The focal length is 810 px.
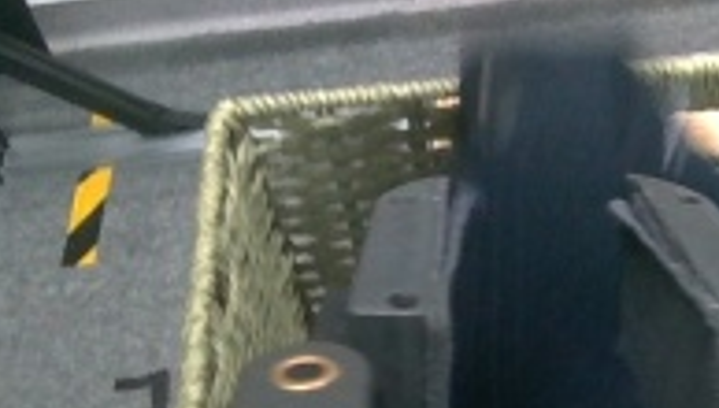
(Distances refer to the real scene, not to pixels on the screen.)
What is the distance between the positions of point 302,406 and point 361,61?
52.38 inches

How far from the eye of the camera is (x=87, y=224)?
121.8 cm

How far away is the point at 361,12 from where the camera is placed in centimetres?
145.3

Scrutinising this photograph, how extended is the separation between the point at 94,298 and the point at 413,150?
37.93 inches

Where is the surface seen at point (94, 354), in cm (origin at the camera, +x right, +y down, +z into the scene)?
(-33.5, 19.3, 108.0)

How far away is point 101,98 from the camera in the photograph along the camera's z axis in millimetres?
1223

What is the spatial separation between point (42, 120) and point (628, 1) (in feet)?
3.351

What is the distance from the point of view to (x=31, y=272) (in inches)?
46.28

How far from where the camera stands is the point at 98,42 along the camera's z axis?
4.834 feet

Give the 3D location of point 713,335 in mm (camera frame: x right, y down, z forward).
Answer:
(33, 12, 73)

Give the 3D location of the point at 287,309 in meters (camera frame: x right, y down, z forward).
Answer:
(-0.023, 0.036, 0.279)

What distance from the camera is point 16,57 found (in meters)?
1.168

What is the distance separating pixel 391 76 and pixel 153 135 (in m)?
0.388

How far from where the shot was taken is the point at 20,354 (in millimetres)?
1094

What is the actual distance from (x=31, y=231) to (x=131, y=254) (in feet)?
0.528

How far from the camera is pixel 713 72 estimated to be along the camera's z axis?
9.37 inches

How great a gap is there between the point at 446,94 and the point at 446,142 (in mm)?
19

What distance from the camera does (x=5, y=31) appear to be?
1163 mm
